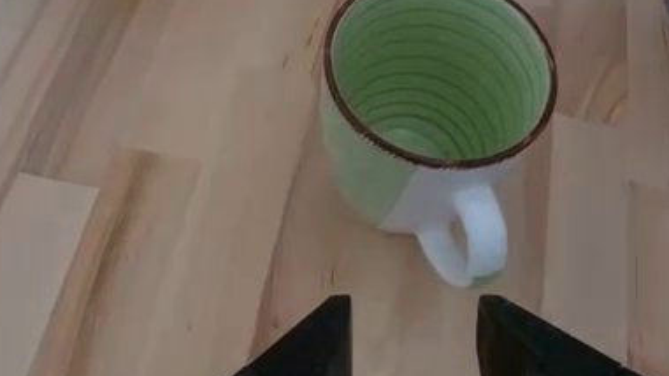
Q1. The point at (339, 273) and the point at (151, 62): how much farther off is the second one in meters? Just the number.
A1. 0.046

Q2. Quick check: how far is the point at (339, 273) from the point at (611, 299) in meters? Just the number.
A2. 0.144

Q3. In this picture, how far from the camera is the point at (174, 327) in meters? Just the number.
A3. 0.269

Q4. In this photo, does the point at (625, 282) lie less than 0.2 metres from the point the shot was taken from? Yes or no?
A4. no

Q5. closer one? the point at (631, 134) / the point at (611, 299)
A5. point at (611, 299)

